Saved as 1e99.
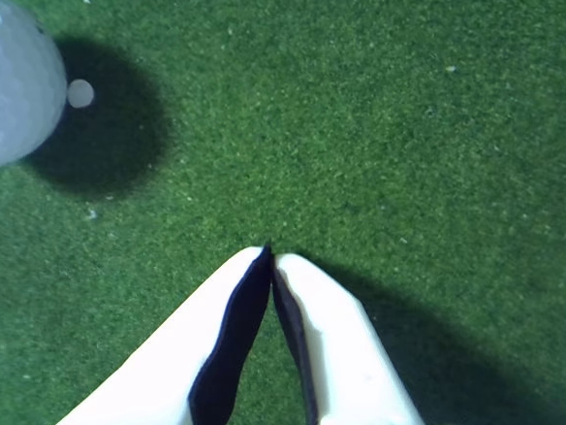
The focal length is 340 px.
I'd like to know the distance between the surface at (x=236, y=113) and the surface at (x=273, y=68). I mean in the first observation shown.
1.8 centimetres

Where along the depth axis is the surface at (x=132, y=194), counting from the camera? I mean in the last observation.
11.2 centimetres

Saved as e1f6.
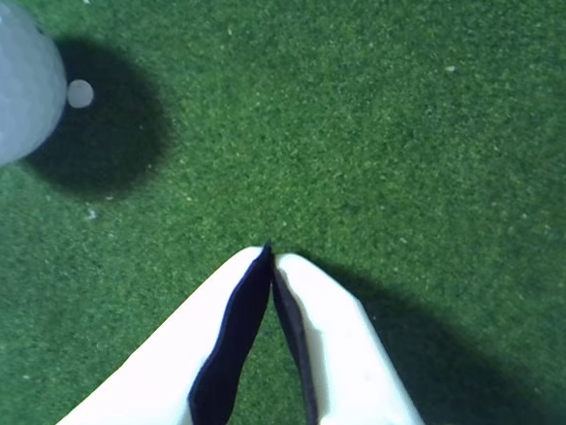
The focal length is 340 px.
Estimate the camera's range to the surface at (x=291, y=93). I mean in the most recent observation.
11.4 centimetres

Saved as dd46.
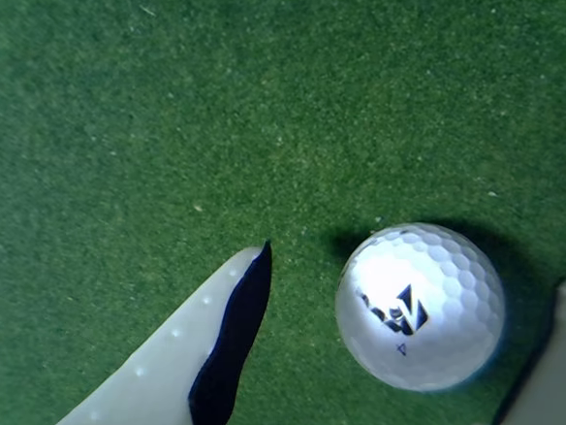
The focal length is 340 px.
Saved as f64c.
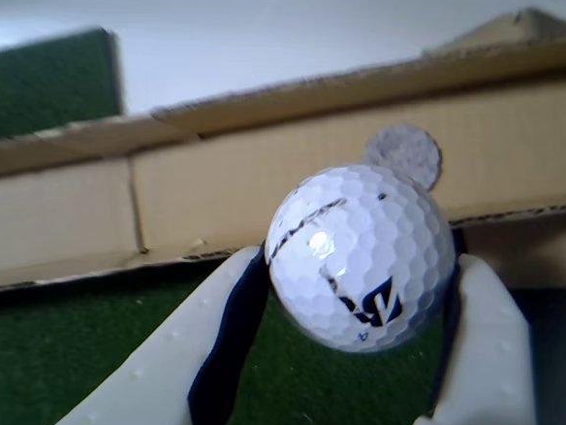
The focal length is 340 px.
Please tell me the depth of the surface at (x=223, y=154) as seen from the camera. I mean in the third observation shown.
11.4 centimetres

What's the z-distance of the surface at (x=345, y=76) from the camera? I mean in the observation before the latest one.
11.0 centimetres

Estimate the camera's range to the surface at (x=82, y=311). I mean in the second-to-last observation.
13.2 centimetres

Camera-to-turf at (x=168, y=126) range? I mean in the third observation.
10.7 centimetres

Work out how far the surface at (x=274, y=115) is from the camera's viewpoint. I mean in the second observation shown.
11.4 centimetres

